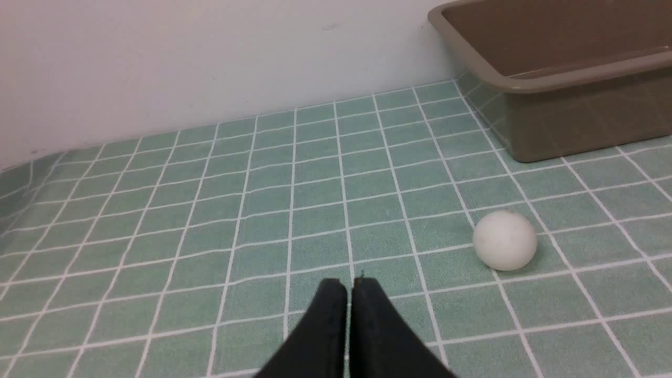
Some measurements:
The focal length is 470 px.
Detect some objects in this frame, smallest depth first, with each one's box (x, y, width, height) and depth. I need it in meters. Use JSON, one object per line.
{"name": "white ball", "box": [473, 210, 64, 61], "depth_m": 0.304}
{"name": "brown plastic bin", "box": [428, 0, 244, 162], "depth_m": 0.343}

